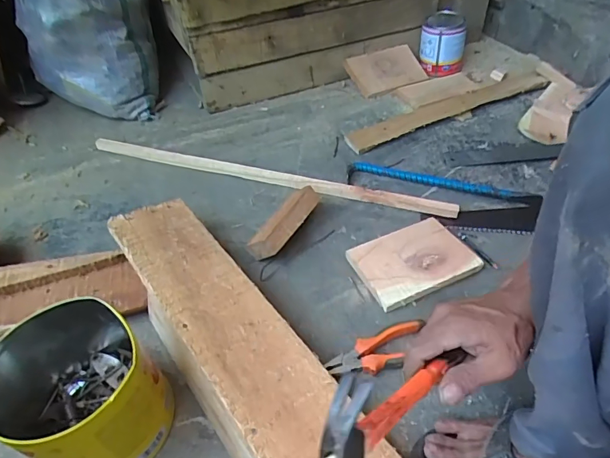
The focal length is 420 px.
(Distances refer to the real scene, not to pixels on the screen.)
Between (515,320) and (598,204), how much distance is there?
0.184 m

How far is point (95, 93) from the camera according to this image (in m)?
0.902

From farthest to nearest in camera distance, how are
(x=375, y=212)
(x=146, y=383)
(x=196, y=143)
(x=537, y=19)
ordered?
(x=537, y=19) > (x=196, y=143) > (x=375, y=212) > (x=146, y=383)

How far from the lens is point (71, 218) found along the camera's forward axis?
2.487 ft

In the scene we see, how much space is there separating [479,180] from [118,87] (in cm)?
77.4

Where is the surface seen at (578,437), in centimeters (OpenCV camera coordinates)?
(23.0, 17.5, 35.7)

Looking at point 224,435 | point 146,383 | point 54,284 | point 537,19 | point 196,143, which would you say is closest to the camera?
point 146,383

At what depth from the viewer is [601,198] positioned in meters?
0.225

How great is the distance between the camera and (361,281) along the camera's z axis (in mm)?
662

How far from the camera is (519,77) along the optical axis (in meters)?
1.058

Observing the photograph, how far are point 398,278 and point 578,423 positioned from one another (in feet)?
1.039

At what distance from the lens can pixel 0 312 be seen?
0.589 meters

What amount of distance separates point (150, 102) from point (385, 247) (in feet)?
2.062

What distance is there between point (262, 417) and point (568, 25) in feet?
3.905

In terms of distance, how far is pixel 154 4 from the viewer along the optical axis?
92.7 cm

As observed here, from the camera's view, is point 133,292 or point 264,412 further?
point 133,292

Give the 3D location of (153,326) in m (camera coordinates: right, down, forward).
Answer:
(-0.218, 0.139, 0.610)

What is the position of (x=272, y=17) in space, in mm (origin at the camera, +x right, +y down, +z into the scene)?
(-69, -442, 886)

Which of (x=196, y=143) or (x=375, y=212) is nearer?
(x=375, y=212)

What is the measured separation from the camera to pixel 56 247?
721 mm

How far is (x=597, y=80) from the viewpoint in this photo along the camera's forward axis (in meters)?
1.017

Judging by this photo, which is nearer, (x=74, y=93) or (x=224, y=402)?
(x=224, y=402)

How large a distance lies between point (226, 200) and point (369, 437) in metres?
0.558
